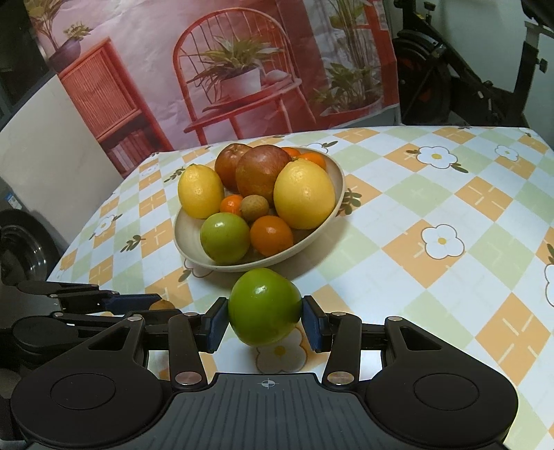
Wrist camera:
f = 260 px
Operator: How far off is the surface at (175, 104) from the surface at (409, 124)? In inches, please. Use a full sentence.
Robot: The Euclidean distance from the surface at (409, 124) to the surface at (175, 104) measures 44.7 in.
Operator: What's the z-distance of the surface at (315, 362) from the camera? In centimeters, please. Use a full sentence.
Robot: The distance from the camera to the surface at (315, 362) is 16.7 cm.
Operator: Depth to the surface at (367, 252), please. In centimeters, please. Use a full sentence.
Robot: The camera is separated from the surface at (367, 252) by 21.4 cm.
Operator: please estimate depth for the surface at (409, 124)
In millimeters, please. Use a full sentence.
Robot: The z-distance from the camera to the surface at (409, 124) is 1113 mm.
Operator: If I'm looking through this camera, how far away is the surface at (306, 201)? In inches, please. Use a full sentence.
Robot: The surface at (306, 201) sits 8.5 in from the camera.
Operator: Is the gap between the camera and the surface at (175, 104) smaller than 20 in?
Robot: nope
